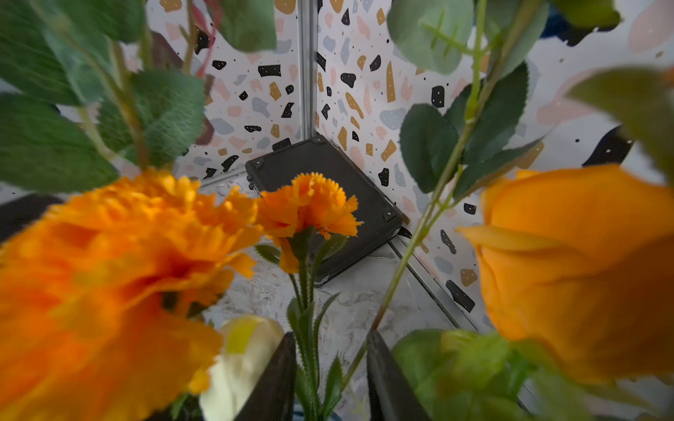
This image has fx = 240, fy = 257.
[request] I'd like the distance from the camera to the surface at (x=351, y=167). Give it in inches. Reply in plain English.
[reply] 20.9 inches or so.
[request] How much farther than the surface at (x=257, y=400) is the surface at (x=398, y=124) from the camera (inches)? Reply in plain English.
[reply] Around 13.9 inches deeper.
[request] What's the depth of the surface at (x=549, y=129) in this frame (inches)? Reply in plain English.
[reply] That's 9.6 inches.
[request] Estimate how far from the lens the surface at (x=382, y=18) is. Give it in inches. Reply in plain English.
[reply] 14.3 inches or so.
[request] Work out how far the surface at (x=396, y=384) is from the camera's viewpoint. Give it in inches. Reply in plain English.
[reply] 2.6 inches, roughly.
[request] Can you tell how far the surface at (x=345, y=292) is from the camera (inches)? Reply in plain English.
[reply] It's 16.6 inches away.
